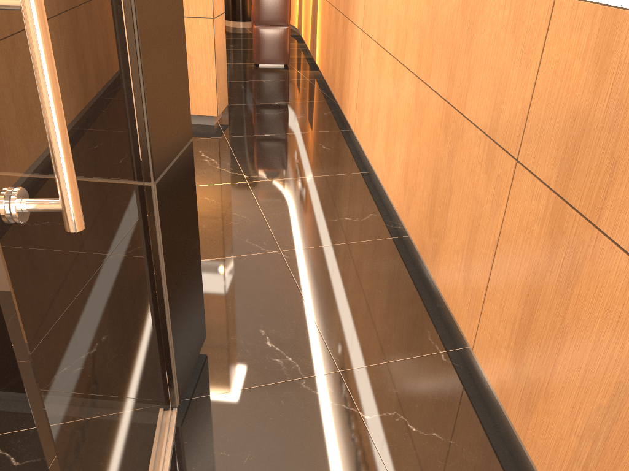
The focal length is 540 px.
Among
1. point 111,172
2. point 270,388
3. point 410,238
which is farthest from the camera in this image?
point 410,238

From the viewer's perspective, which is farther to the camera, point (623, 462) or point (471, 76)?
point (471, 76)

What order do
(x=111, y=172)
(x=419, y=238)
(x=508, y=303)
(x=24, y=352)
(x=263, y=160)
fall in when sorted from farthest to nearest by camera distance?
(x=263, y=160), (x=419, y=238), (x=508, y=303), (x=111, y=172), (x=24, y=352)

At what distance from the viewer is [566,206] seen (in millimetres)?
1554

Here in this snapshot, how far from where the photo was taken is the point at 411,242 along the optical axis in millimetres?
3228

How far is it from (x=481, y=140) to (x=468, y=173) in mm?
175

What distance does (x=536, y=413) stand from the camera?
174 cm

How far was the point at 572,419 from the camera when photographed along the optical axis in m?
1.54

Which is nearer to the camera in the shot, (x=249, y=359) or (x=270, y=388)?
(x=270, y=388)

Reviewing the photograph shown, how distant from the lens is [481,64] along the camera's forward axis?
2105 millimetres

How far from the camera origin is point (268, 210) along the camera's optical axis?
3.52 meters

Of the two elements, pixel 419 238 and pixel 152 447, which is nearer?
pixel 152 447

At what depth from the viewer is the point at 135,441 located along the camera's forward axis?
4.49 ft

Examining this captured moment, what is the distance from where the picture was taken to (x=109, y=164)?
3.80 feet

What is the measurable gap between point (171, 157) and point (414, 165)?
5.35 feet

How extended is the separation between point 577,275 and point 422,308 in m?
1.19

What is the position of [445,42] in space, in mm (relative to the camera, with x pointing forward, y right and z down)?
(2487, 596, -882)

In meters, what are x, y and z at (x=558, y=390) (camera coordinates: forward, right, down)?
(1.61, 0.72, 0.46)

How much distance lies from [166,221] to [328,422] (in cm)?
95

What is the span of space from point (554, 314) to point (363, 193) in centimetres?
229

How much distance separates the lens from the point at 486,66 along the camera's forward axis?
2.06 m

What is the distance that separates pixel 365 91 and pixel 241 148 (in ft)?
3.65

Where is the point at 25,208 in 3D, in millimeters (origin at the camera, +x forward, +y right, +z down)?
(695, -368, -35)
